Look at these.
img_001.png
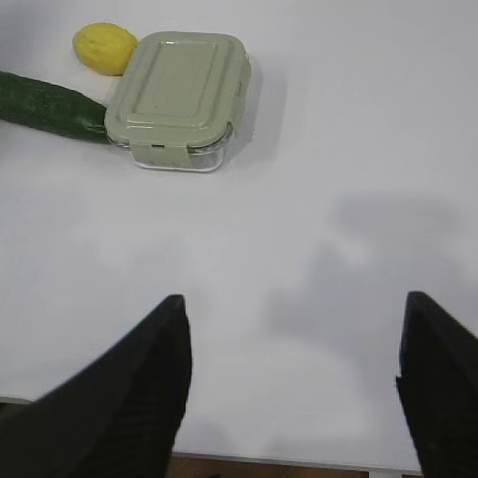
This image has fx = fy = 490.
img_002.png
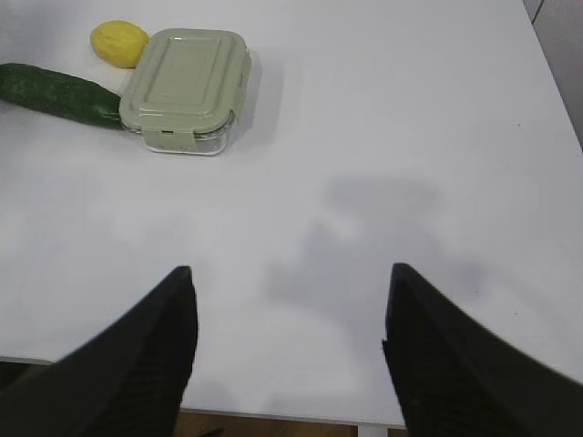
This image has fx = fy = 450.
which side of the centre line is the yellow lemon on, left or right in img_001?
Left
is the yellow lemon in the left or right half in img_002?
Left
